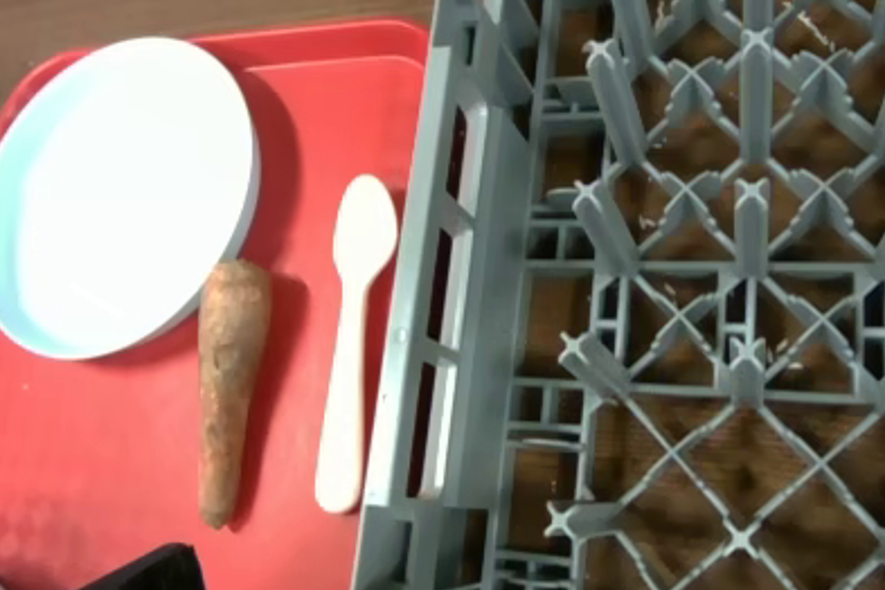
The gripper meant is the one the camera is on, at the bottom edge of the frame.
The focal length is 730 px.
Prompt: Robot self-check: advance 10 cm in gripper direction; still short of the red tray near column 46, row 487? Write 1 for yes and 0 for no.
Response: 1

Prompt: In this image, is the round plate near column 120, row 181 less than 50 cm from the tips of the fingers? Write 1 for yes and 0 for no.
Response: 1

Prompt: Gripper needs to go left or right to reach the red tray? Tell me briefly.
Response: Left, as far as I can tell.

